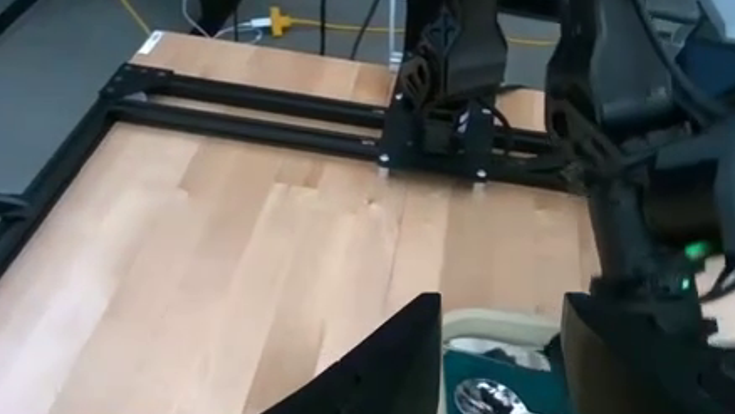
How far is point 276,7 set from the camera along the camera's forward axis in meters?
2.316

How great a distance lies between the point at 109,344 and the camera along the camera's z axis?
0.478m

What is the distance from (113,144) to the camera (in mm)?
627

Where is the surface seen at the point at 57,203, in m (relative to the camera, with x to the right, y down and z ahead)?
(-0.302, -0.002, 0.575)

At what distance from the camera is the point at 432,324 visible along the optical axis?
8.8cm

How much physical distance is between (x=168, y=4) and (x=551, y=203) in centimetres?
218.2

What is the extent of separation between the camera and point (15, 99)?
6.410ft

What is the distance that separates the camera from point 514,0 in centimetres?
79.9

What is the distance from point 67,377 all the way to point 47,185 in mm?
207

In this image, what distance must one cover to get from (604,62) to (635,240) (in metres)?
0.113

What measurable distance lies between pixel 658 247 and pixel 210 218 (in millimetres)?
417

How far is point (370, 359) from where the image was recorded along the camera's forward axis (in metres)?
0.075

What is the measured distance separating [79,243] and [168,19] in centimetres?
195.6

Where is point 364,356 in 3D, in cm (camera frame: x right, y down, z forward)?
(0.0, 2.1, 7.6)

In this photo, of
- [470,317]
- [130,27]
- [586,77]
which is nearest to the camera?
[586,77]

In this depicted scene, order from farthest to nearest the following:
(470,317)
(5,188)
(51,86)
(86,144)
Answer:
1. (51,86)
2. (5,188)
3. (86,144)
4. (470,317)

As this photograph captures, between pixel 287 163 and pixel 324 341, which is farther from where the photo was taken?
pixel 287 163

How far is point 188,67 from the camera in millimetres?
718

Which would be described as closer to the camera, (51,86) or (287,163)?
(287,163)

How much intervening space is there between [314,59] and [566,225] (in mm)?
397

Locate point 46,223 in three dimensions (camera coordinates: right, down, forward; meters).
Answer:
(-0.304, 0.017, 0.558)

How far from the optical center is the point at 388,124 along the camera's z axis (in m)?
0.618

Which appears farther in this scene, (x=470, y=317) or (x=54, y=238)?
(x=54, y=238)
